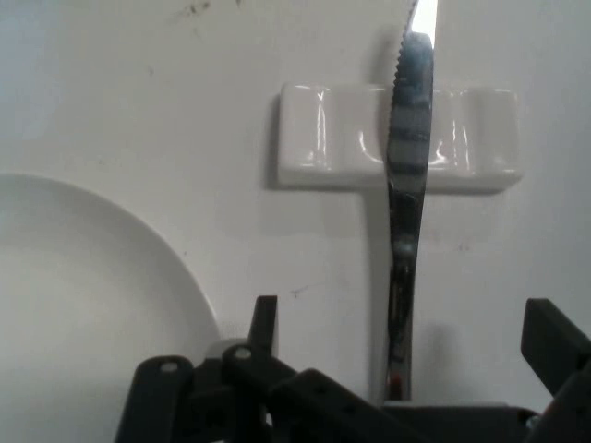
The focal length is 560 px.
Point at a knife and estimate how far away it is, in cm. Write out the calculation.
Location: (409, 137)
Edge pixels: (389, 198), (423, 200)
Size in the image = √((423 − 389)² + (200 − 198)²) = 34 px
Physical size ≈ 1.4 cm
Depth = focal length × physical size ÷ size in the image = 560 × 1.4 ÷ 34 = 23.1 cm
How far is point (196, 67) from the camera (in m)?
0.25
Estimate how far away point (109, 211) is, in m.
0.22
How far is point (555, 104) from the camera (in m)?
0.26
